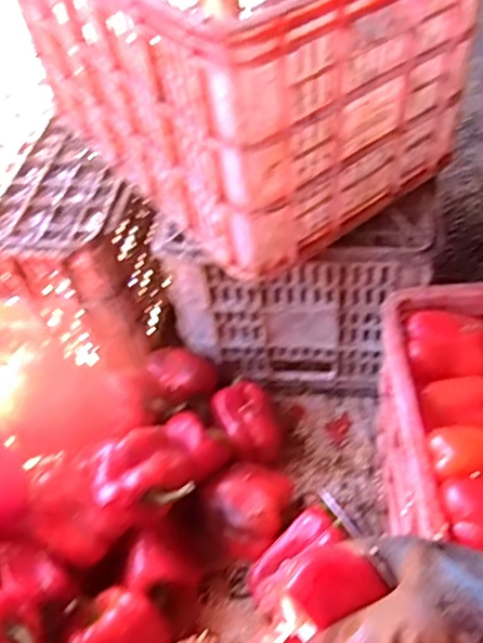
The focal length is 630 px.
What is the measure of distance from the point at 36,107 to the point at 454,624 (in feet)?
3.056

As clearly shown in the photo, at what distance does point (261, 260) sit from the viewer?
67.6 centimetres

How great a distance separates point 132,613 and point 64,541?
0.346 feet

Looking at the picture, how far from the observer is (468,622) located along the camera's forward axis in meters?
0.279

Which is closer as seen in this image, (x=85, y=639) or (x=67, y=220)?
(x=85, y=639)

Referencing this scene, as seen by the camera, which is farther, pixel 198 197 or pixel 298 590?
pixel 198 197

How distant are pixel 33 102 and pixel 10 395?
0.470 metres

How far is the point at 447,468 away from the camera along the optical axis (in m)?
0.529

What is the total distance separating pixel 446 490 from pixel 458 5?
0.484 meters

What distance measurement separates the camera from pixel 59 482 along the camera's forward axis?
729 mm

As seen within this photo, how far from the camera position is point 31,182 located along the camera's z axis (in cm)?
85.1

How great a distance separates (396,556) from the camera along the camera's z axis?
333 millimetres

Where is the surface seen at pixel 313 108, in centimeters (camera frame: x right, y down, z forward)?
(6.7, -19.6, 57.0)

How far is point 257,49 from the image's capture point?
0.488 metres

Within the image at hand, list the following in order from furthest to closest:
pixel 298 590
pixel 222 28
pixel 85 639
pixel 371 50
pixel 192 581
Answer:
pixel 192 581 > pixel 85 639 > pixel 371 50 > pixel 222 28 > pixel 298 590

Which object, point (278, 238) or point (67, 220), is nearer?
point (278, 238)

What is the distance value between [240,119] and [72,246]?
0.319 meters

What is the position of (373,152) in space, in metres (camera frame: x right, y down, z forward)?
(0.146, -0.187, 0.679)

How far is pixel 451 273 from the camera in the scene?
3.484 feet

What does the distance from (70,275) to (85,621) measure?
396 mm

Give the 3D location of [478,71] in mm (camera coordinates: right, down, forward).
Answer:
(590, -622, 1514)

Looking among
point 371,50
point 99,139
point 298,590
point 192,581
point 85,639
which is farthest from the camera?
point 99,139

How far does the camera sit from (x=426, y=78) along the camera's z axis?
0.644m
